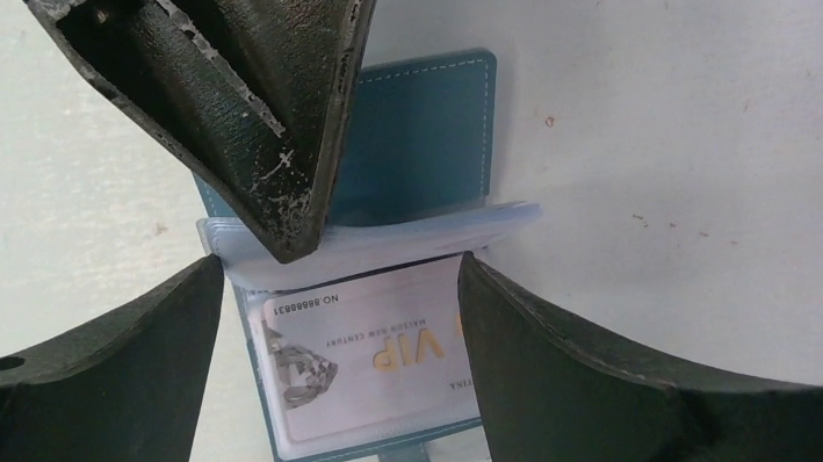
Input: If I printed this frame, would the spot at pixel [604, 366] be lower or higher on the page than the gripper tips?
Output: lower
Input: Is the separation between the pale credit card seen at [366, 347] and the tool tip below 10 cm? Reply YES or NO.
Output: YES
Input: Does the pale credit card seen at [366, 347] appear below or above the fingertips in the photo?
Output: below
